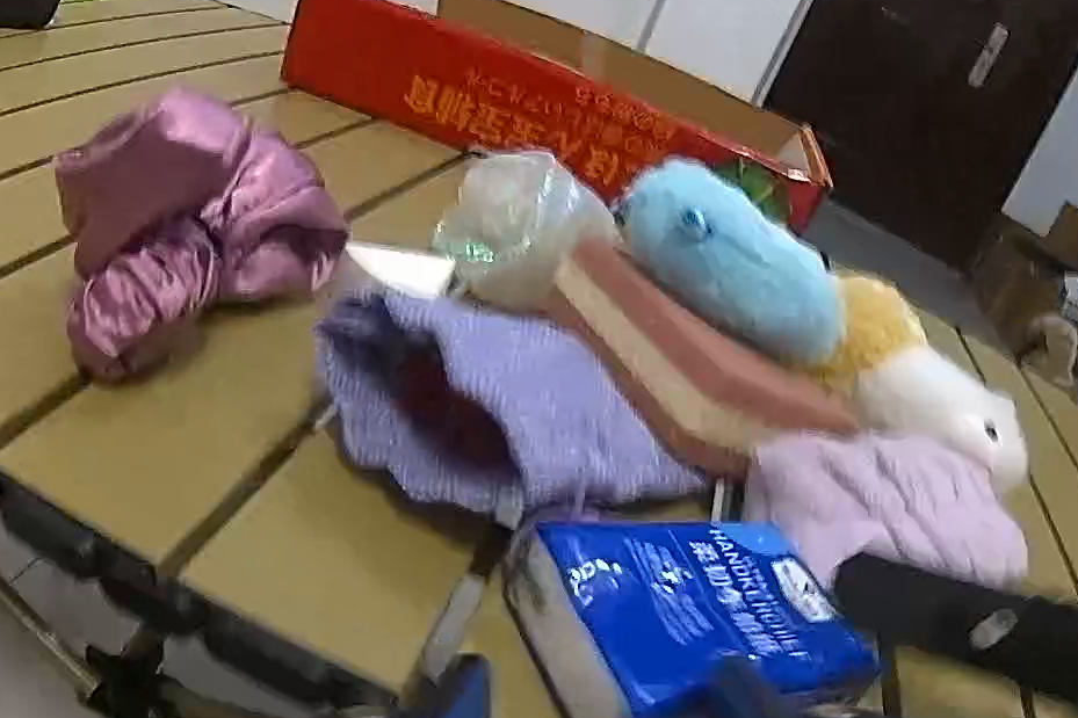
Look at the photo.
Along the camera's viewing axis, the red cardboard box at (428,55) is 0.44 m out.
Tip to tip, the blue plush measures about 0.09 m.
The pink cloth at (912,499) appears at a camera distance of 0.24 m.
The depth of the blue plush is 0.26 m.
